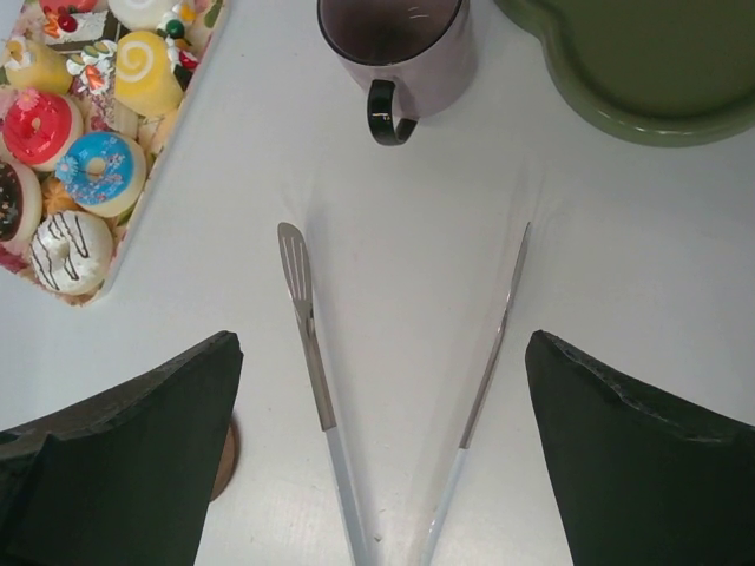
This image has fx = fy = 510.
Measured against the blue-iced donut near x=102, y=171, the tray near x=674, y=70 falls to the right in the image.
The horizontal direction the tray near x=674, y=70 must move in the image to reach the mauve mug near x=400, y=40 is left.
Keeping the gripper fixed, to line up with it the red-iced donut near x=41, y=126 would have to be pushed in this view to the right.
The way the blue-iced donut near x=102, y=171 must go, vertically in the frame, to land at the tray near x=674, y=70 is up.
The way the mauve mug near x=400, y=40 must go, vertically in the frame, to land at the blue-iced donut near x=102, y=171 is down.
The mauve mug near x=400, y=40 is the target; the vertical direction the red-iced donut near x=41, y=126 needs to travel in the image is up.
